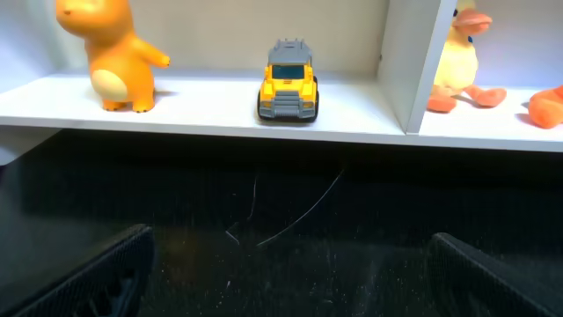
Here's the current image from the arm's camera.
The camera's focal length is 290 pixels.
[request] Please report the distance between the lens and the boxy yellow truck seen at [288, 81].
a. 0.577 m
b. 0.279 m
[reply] b
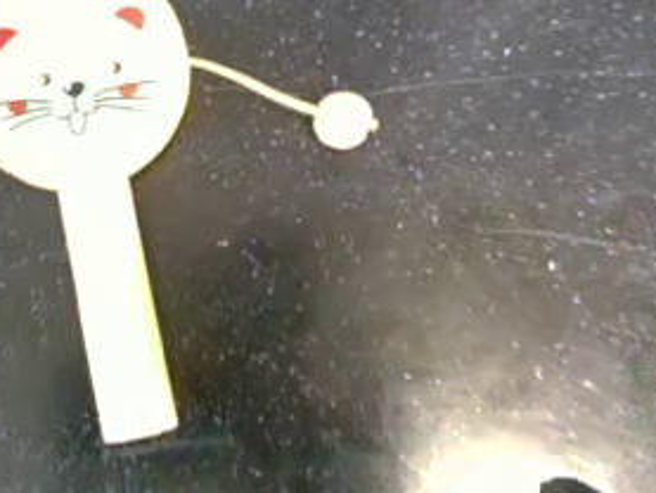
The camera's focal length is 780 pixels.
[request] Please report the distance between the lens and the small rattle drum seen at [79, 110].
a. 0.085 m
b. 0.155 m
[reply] b
